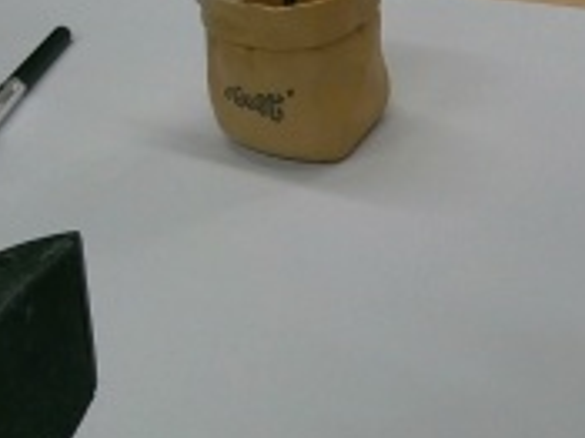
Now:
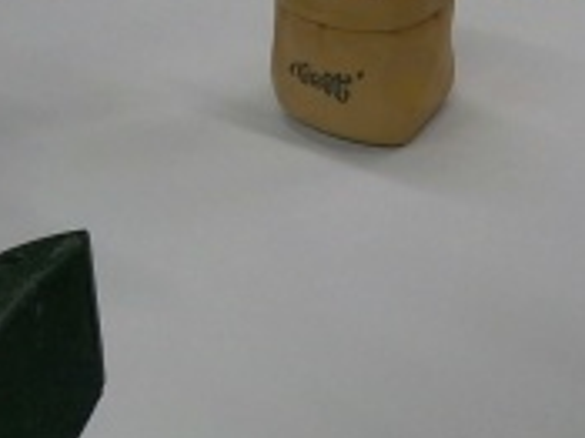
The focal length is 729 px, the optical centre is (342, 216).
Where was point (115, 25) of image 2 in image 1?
[65, 68]
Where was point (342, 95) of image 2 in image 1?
[276, 114]
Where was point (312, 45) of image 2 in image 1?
[243, 68]
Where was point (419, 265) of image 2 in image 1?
[357, 274]
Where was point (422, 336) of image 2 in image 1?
[360, 342]
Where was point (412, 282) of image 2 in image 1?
[351, 291]
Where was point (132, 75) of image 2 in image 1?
[80, 114]
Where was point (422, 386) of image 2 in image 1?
[359, 391]
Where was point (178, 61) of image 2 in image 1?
[126, 98]
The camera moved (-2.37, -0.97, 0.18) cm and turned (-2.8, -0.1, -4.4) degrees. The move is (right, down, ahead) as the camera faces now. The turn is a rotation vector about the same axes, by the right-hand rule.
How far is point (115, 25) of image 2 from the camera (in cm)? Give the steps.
In image 1: (65, 68)
Lens distortion: small
With the camera's turn undone = (65, 68) rotated by (2.8, 0.1, 4.4) degrees = (77, 10)
Disparity in x = 77 - 115 = -38 px
Pixels from centre = 77 - 342 = -265 px
Depth = (focal length × move right - pixels from centre × move ahead) / disparity = (729 × (-2.37) - (-265) × 0.18) / (-38) = (-1727.73 - (-47.7)) / (-38) = -1680.03 / (-38) = 44.2 cm
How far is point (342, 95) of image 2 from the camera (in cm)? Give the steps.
In image 1: (276, 114)
Lens distortion: small
With the camera's turn undone = (276, 114) rotated by (2.8, 0.1, 4.4) degrees = (286, 73)
Disparity in x = 286 - 342 = -56 px
Pixels from centre = 286 - 342 = -56 px
Depth = (focal length × move right - pixels from centre × move ahead) / disparity = (729 × (-2.37) - (-56) × 0.18) / (-56) = (-1727.73 - (-10.08)) / (-56) = -1717.65 / (-56) = 30.7 cm
